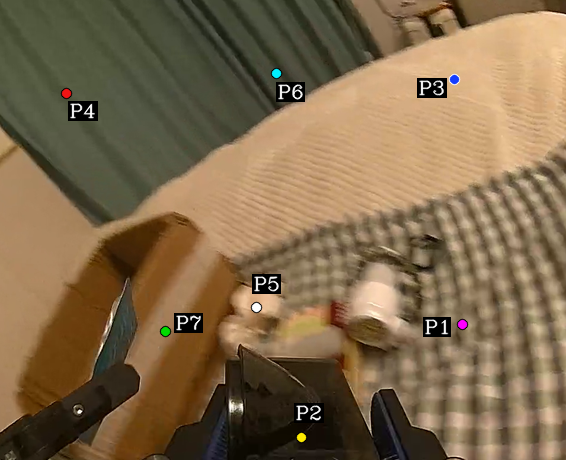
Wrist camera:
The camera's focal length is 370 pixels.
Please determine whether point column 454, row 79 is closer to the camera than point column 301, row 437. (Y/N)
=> N
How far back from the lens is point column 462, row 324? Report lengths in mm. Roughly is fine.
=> 244 mm
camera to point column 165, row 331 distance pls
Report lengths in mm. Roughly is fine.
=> 322 mm
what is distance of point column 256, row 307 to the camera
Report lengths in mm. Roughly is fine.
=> 354 mm
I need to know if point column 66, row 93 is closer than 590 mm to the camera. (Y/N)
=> N
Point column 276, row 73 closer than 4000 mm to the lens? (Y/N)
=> Y
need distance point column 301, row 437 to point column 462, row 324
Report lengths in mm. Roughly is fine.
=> 197 mm
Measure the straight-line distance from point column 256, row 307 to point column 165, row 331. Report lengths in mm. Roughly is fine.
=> 93 mm
